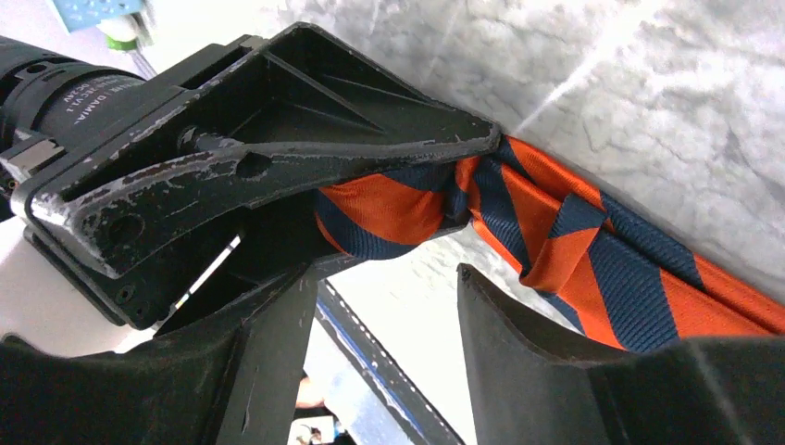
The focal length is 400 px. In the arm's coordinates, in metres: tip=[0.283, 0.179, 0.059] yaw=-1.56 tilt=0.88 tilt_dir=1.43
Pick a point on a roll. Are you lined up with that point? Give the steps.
Roll: pixel (398, 209)
Spot straight below the gripper: (476, 213)
Error right in the picture: about -0.002 m
Error up in the picture: about 0.025 m
Picture right, in the arm's axes = (cos(yaw), sin(yaw)) = (cos(-1.56), sin(-1.56)) = (0.011, -1.000)
Picture up, in the arm's axes = (-sin(yaw), cos(yaw)) = (1.000, 0.011)
Move = error right * picture right + error up * picture up = -0.002 * (0.011, -1.000) + 0.025 * (1.000, 0.011) = (0.025, 0.002) m
Target = tip + move = (0.283, 0.179) + (0.025, 0.002) = (0.308, 0.181) m
Length of the move = sqrt(0.025^2 + 0.002^2) = 0.025 m
Lined up (within 0.02 m)? 0.025 >= 0.02, so no
